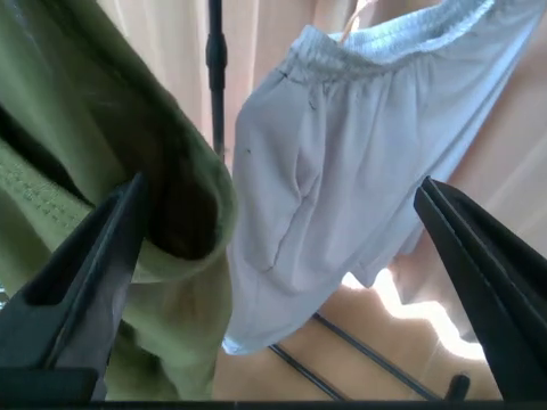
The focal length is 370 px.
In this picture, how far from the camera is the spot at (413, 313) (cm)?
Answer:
110.4
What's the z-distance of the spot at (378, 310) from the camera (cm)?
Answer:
110.8
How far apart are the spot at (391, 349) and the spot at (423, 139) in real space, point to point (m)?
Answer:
0.783
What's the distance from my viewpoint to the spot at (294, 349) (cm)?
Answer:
103.8
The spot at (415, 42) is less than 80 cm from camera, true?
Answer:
yes
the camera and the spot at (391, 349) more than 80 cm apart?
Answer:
yes
